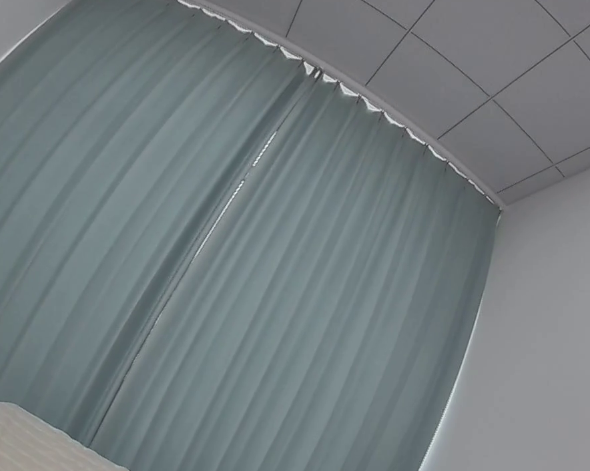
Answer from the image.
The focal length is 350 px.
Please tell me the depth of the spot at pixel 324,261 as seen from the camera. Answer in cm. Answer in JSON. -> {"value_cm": 185}
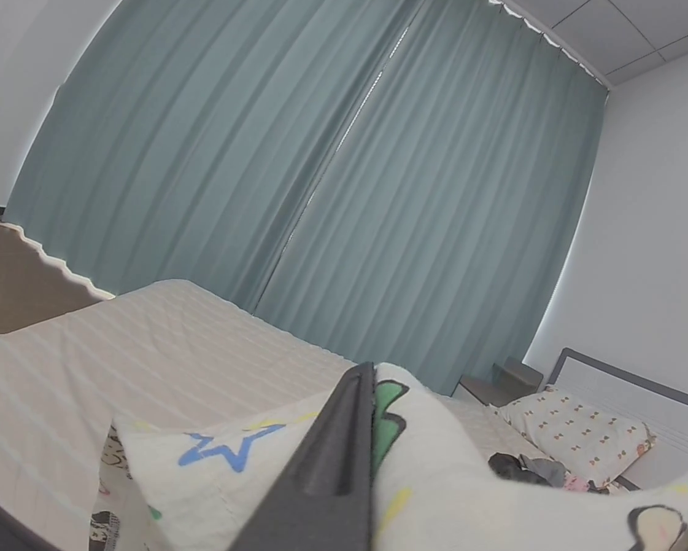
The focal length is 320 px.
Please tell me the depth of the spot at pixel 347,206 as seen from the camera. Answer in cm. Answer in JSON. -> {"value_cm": 164}
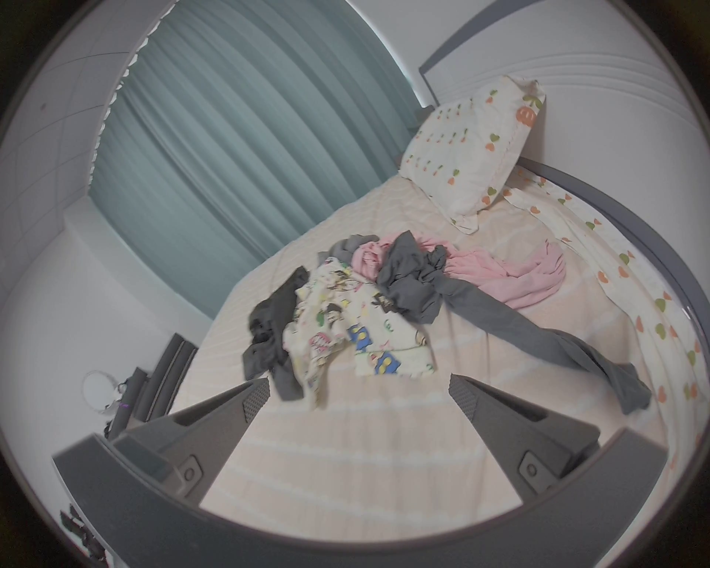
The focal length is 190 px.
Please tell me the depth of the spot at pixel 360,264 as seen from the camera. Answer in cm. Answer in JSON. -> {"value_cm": 40}
